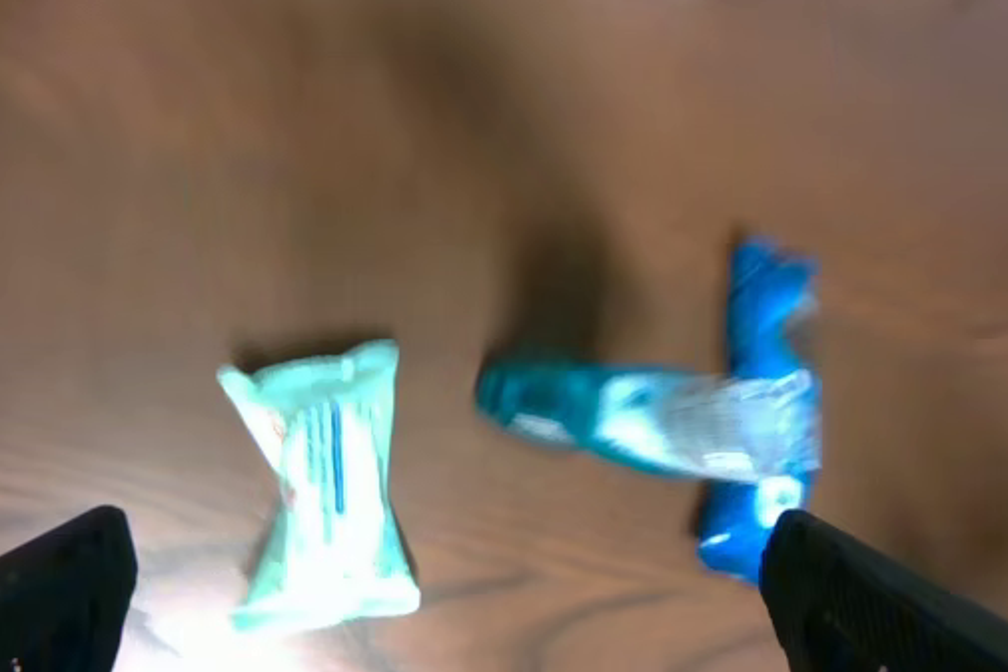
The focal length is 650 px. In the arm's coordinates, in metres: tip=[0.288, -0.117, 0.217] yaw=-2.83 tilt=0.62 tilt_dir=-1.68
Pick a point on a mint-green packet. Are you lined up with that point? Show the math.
Mint-green packet: pixel (316, 401)
Where the gripper would land if lowered straight down: (313, 434)
Error right in the image ≈ 0.001 m
Error up in the image ≈ 0.014 m
Image right, in the arm's axes = (cos(yaw), sin(yaw)) = (cos(-2.83), sin(-2.83)) = (-0.952, -0.307)
Image up, in the arm's axes = (-sin(yaw), cos(yaw)) = (0.307, -0.952)
Move = error right × image right + error up × image up = 0.001 × (-0.952, -0.307) + 0.014 × (0.307, -0.952) = (0.003, -0.014) m
New position = tip + move = (0.288, -0.117) + (0.003, -0.014) = (0.291, -0.131) m
Distance to move = √(0.003² + (-0.014)²) = 0.014 m
Lined up (within 0.02 m)? 0.014 < 0.02, so yes
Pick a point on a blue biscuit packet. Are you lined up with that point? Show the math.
Blue biscuit packet: pixel (769, 298)
Where the gripper would land if lowered straight down: (313, 434)
Error right in the image ≈ 0.249 m
Error up in the image ≈ 0.073 m
Image right, in the arm's axes = (cos(yaw), sin(yaw)) = (cos(-2.83), sin(-2.83)) = (-0.952, -0.307)
Image up, in the arm's axes = (-sin(yaw), cos(yaw)) = (0.307, -0.952)
Move = error right × image right + error up × image up = 0.249 × (-0.952, -0.307) + 0.073 × (0.307, -0.952) = (-0.215, -0.146) m
New position = tip + move = (0.288, -0.117) + (-0.215, -0.146) = (0.073, -0.263) m
Distance to move = √((-0.215)² + (-0.146)²) = 0.260 m
Lined up (within 0.02 m)? 0.260 ≥ 0.02, so no
